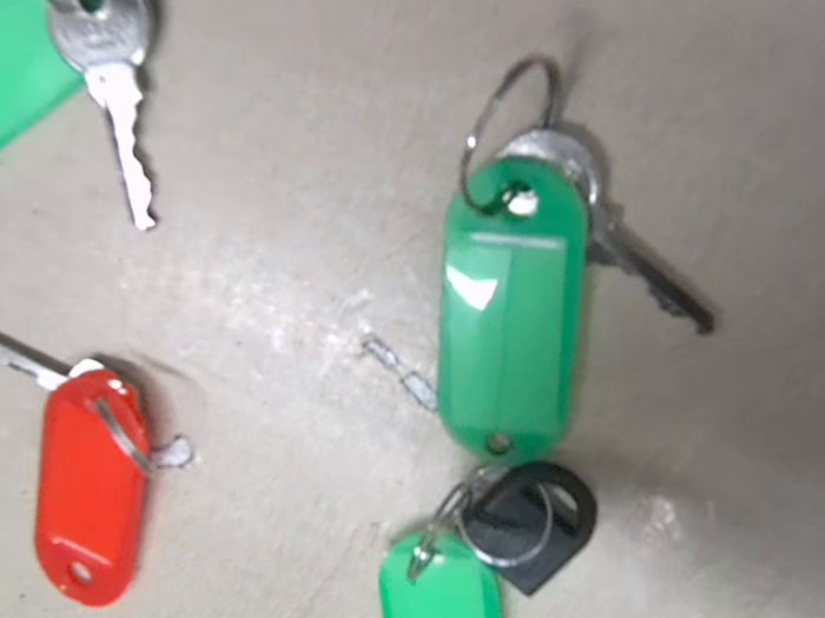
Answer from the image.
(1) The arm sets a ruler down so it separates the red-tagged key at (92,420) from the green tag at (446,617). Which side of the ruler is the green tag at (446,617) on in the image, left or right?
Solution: Right
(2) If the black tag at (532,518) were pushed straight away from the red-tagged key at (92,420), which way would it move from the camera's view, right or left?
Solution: Right
